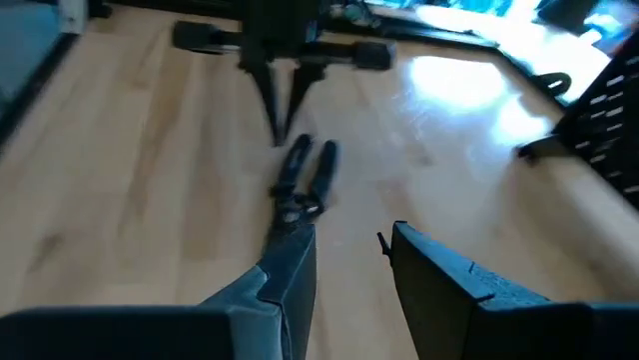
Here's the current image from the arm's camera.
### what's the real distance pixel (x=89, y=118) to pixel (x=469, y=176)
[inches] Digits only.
15.8

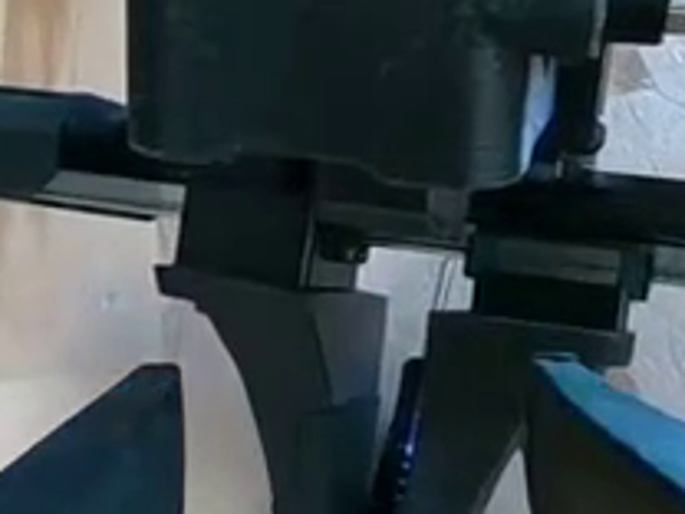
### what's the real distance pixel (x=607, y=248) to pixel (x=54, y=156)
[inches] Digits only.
3.9

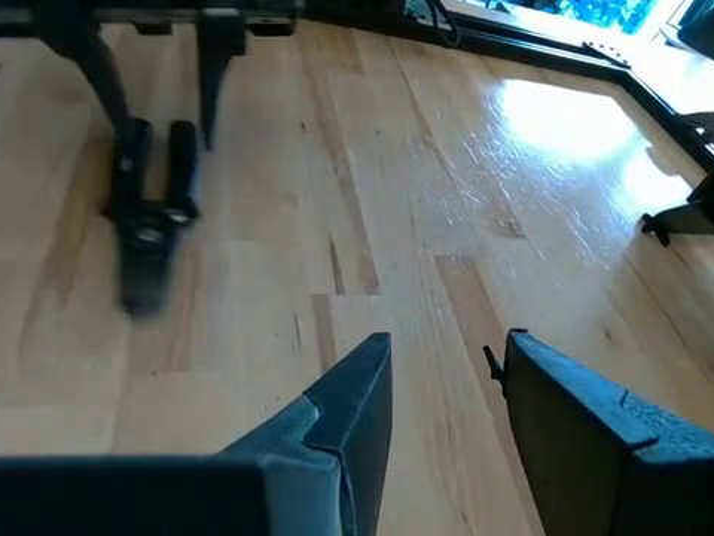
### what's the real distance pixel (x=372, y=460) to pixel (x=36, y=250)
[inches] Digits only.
10.0

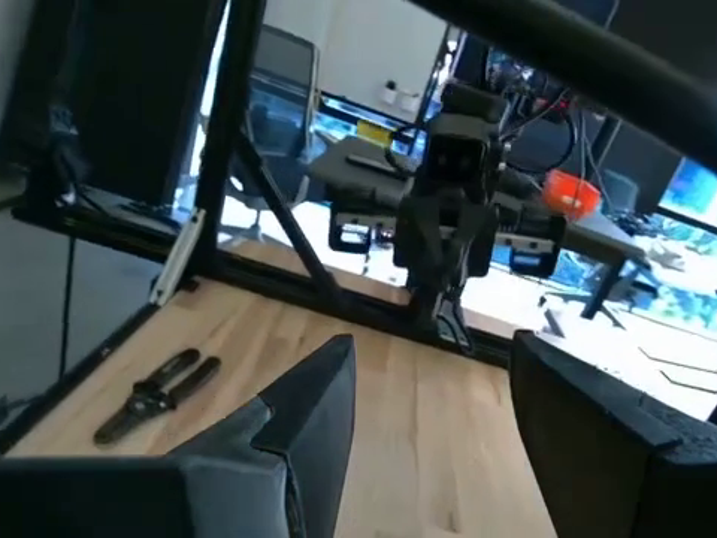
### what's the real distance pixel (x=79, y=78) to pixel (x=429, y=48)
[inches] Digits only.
70.4

